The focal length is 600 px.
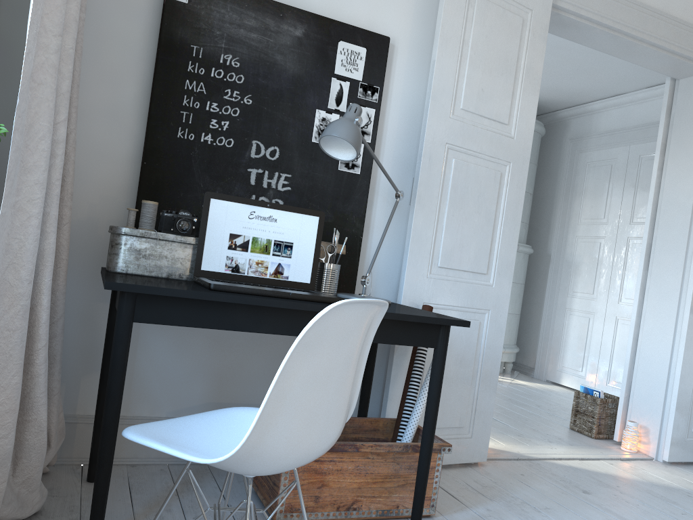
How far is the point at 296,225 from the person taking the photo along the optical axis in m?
2.18

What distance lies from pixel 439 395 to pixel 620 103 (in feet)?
15.3

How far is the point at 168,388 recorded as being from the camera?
2418mm

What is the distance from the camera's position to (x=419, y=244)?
2636 mm

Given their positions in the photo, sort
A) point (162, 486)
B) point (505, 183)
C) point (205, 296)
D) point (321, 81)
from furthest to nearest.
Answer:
1. point (505, 183)
2. point (321, 81)
3. point (162, 486)
4. point (205, 296)

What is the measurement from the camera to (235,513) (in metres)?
2.04

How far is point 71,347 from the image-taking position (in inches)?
89.3

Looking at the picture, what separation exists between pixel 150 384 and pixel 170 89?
115 centimetres

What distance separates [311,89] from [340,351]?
5.05 feet

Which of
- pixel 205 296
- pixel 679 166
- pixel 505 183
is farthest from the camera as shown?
pixel 679 166

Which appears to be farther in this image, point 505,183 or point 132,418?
point 505,183

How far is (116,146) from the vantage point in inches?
90.0

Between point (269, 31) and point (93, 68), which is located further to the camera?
point (269, 31)

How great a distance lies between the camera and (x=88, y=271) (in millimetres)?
2276

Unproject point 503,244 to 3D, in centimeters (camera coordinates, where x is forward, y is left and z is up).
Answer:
(291, -76, 13)

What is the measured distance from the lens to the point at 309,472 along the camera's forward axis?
2028 millimetres

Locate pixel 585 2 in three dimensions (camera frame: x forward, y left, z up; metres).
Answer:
(3.07, -1.22, 1.38)

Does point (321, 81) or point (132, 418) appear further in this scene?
point (321, 81)

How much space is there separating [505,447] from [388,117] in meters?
1.91

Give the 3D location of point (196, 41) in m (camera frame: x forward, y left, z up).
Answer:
(2.32, 0.58, 0.89)

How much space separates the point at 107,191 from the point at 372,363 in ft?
4.12

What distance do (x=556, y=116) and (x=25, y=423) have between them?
6.03m

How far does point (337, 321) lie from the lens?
125 centimetres
